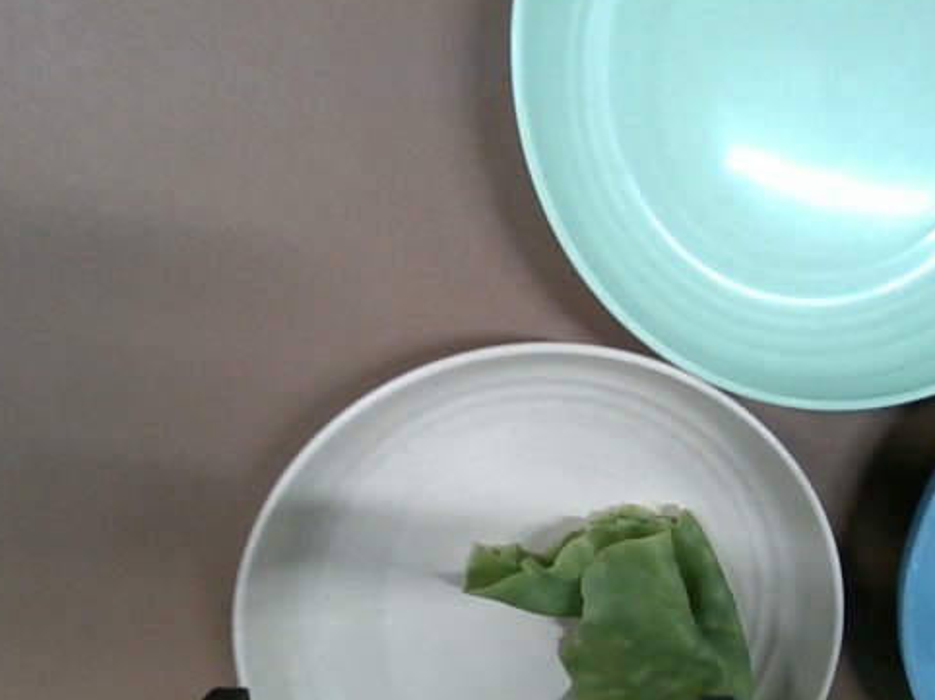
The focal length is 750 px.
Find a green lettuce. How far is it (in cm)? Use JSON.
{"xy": [656, 642], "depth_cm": 25.0}
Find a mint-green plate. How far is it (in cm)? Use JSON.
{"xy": [840, 187], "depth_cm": 23.0}
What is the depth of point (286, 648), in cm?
25.1
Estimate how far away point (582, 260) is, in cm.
21.0
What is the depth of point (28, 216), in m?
0.226
